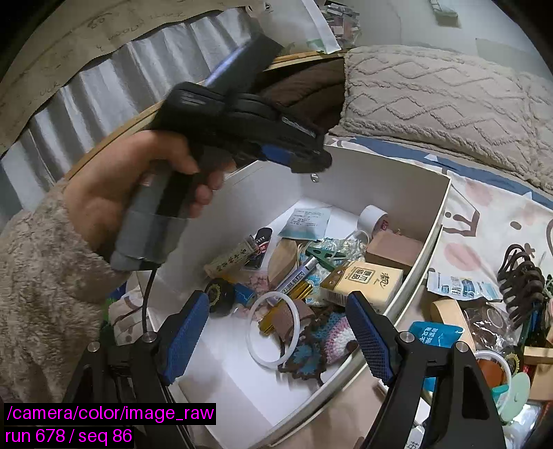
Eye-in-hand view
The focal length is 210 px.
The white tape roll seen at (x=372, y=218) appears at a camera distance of 0.27m.
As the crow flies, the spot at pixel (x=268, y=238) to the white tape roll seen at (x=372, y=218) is 0.16m.
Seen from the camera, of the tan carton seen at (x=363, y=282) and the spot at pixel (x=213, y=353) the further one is the spot at pixel (x=213, y=353).
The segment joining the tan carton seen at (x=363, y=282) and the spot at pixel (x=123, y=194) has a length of 0.21m.
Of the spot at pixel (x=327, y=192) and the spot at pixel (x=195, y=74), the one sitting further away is the spot at pixel (x=195, y=74).
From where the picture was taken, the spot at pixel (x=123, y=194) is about 0.11m away.
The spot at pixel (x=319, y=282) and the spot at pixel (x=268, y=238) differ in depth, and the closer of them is the spot at pixel (x=319, y=282).
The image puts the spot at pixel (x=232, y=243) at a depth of 0.34m.
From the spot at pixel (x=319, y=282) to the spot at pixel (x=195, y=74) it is 0.87m.
